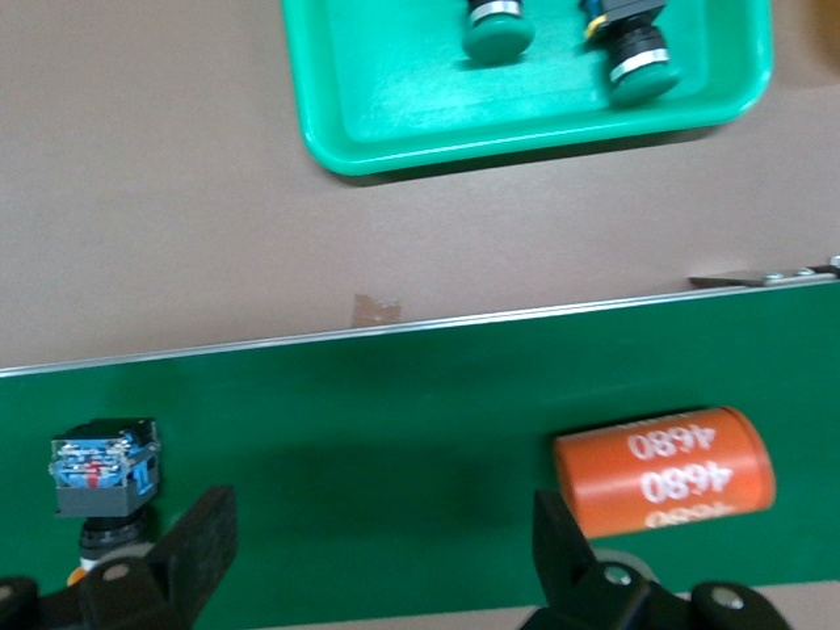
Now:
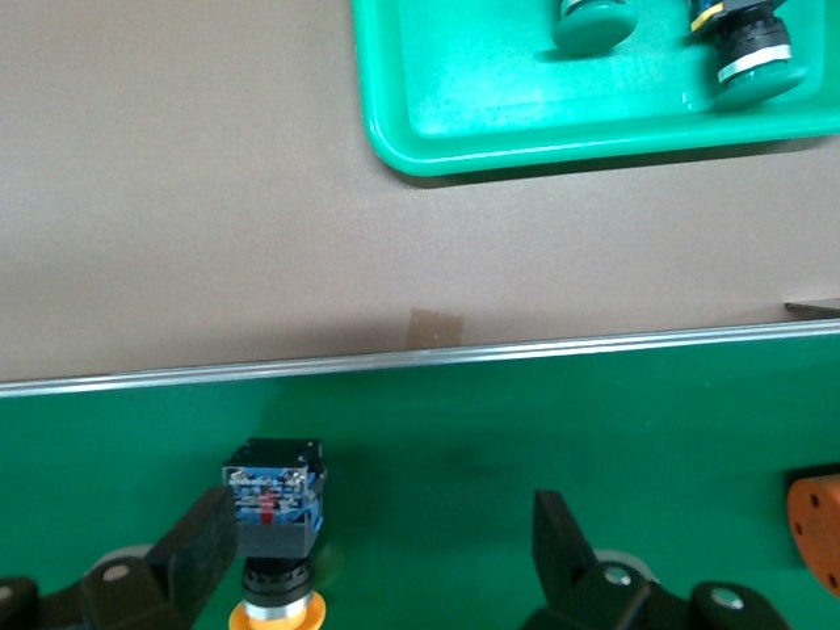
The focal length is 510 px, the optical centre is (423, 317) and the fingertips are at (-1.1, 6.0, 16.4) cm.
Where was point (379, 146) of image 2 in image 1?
[315, 151]
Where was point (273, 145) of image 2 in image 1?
[226, 153]
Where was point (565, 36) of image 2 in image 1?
[471, 47]
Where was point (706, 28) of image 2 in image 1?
[596, 36]
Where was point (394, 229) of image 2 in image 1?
[336, 223]
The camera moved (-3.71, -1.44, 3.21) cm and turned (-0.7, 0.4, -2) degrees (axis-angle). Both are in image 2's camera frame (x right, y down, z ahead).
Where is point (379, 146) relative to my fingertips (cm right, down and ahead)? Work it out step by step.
Match in image 1: (315, 151)
Lens distortion: small
Corrected for the turn = (315, 151) rotated by (0.7, -0.4, 2) degrees = (317, 140)
Shift in x = 317 - 379 = -62 px
Pixels from centre = 317 - 423 = -106 px
Depth = (focal length * move right - pixels from centre * move ahead) / shift = (510 * (-3.71) - (-106) * 3.21) / (-62) = (-1892.1 - (-340.26)) / (-62) = -1551.84 / (-62) = 25.0 cm
Right of the camera = (x - centre x) * depth / focal length = (379 - 423) * 25.0 / 510 = -2.2 cm
Down from the camera = (y - centre y) * depth / focal length = (146 - 317) * 25.0 / 510 = -8.4 cm
Offset = (right, down, depth) - fingertips = (-2.2, -8.4, 25.0) - (-1.1, 6.0, 16.4) = (-1.1, -14.4, 8.6) cm
Would closing now pinch that exact spot? no
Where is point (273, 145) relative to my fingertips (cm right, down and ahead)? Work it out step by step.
Match in image 1: (226, 153)
Lens distortion: small
Corrected for the turn = (226, 153) rotated by (0.7, -0.4, 2) degrees = (227, 139)
Shift in x = 227 - 273 = -46 px
Pixels from centre = 227 - 423 = -196 px
Depth = (focal length * move right - pixels from centre * move ahead) / shift = (510 * (-3.71) - (-196) * 3.21) / (-46) = (-1892.1 - (-629.16)) / (-46) = -1262.94 / (-46) = 27.5 cm
Right of the camera = (x - centre x) * depth / focal length = (273 - 423) * 27.5 / 510 = -8.1 cm
Down from the camera = (y - centre y) * depth / focal length = (145 - 317) * 27.5 / 510 = -9.3 cm
Offset = (right, down, depth) - fingertips = (-8.1, -9.3, 27.5) - (-1.1, 6.0, 16.4) = (-7.0, -15.3, 11.1) cm
Would closing now pinch that exact spot? no
